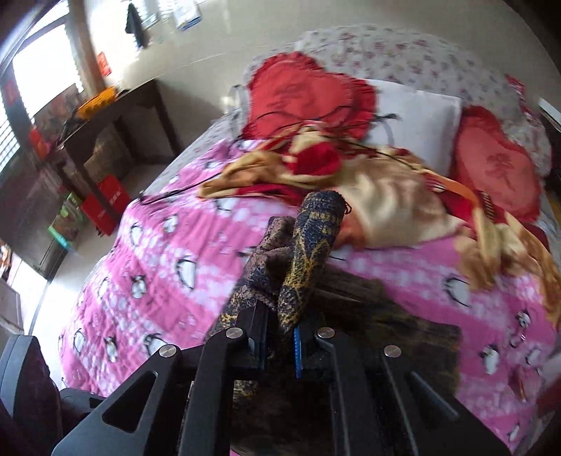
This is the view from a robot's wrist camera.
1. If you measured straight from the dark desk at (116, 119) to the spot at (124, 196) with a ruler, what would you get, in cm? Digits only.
60.6
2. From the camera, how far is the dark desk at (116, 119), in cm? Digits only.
97.7
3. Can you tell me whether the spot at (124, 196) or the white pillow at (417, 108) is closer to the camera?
white pillow at (417, 108)
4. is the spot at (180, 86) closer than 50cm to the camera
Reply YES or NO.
NO.
